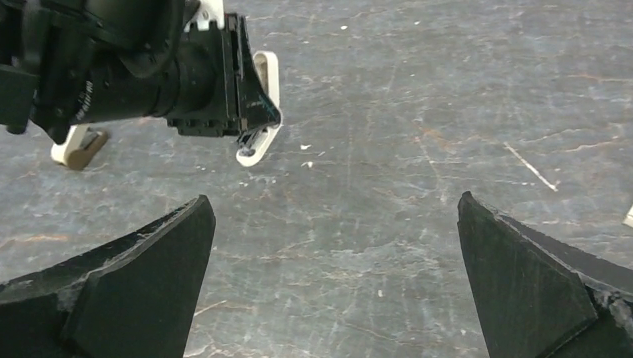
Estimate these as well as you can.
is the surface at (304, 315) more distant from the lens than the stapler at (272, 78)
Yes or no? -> no
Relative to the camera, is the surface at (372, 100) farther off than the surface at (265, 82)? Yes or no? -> yes
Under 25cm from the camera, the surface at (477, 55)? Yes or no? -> no
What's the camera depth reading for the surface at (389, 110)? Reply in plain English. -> That's 48.0cm.
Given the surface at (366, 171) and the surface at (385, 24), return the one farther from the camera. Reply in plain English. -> My answer is the surface at (385, 24).
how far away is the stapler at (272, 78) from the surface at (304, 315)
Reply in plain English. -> Around 22.9cm.
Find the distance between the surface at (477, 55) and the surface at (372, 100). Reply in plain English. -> My estimate is 13.7cm.
